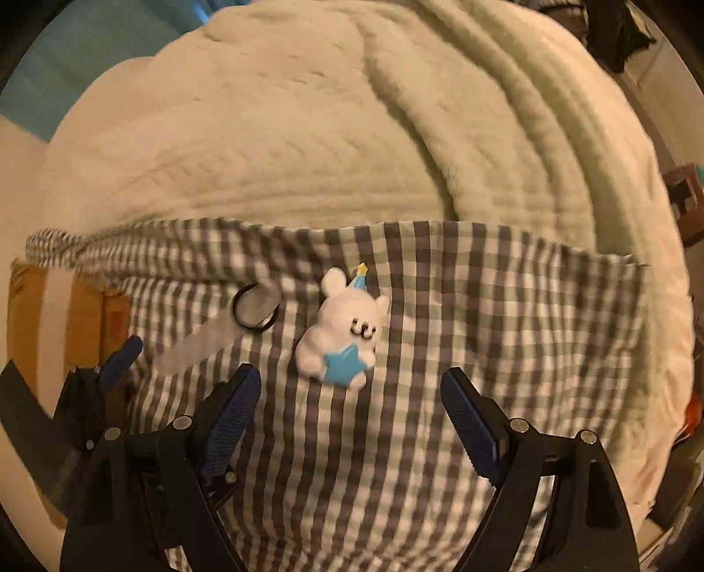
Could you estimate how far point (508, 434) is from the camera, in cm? 6.6 cm.
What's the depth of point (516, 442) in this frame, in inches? 2.4 in.
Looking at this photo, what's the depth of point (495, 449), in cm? 6.4 cm.
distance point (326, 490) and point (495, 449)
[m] 0.135 m.
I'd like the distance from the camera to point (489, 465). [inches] 2.5 in.
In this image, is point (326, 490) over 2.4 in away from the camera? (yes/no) Yes.
